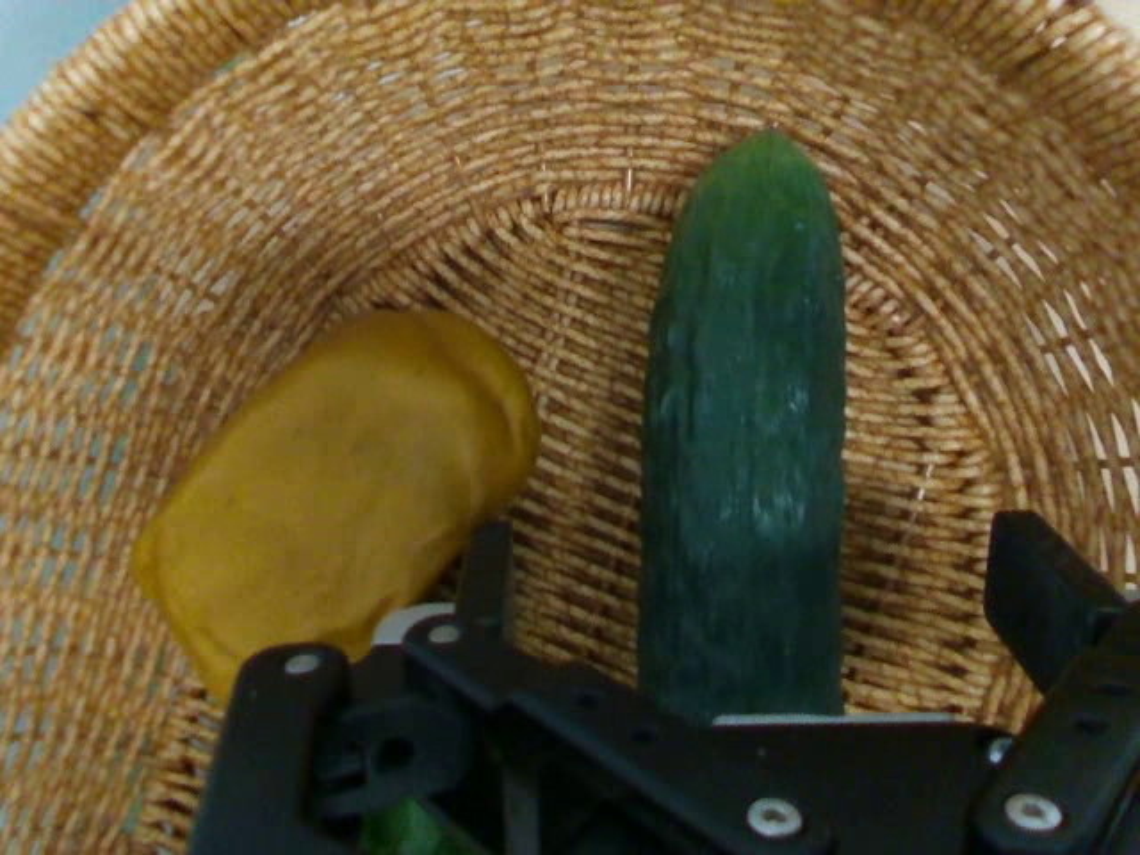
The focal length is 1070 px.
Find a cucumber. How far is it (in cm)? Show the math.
Pixel: (745, 390)
Edges: (644, 426), (844, 428)
Size in the image = √((844 − 644)² + (428 − 426)²) = 200 px
Real size ≈ 3.9 cm
Depth = focal length × real size / size in the image = 1070 × 3.9 / 200 = 20.9 cm
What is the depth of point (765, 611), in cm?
19.7
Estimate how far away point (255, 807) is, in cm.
10.1
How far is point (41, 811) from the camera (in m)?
0.253
